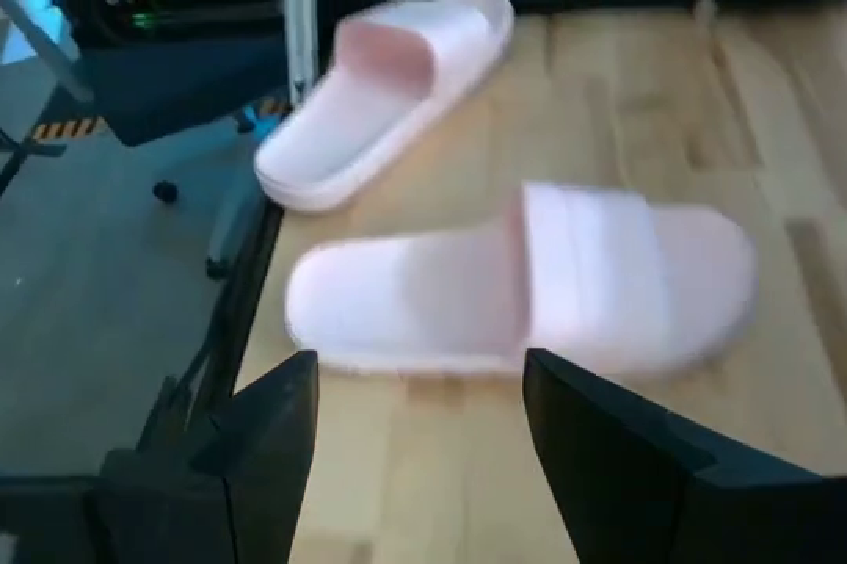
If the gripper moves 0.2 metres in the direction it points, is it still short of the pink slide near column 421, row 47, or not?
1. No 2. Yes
2
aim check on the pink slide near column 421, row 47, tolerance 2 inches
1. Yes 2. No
2
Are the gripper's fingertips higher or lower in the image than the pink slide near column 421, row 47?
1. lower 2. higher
1
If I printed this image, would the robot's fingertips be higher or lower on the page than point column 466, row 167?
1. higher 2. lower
2
